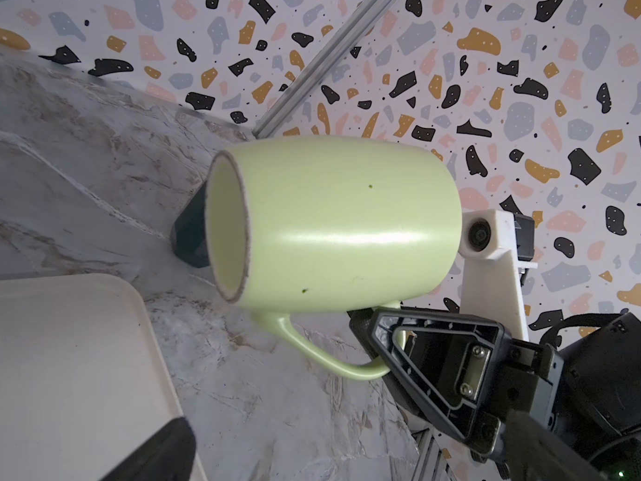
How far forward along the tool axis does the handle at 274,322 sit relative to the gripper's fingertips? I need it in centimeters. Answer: 4.3 centimetres
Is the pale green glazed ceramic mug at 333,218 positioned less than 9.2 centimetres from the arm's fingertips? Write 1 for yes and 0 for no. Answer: 1
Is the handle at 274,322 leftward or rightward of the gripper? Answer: left
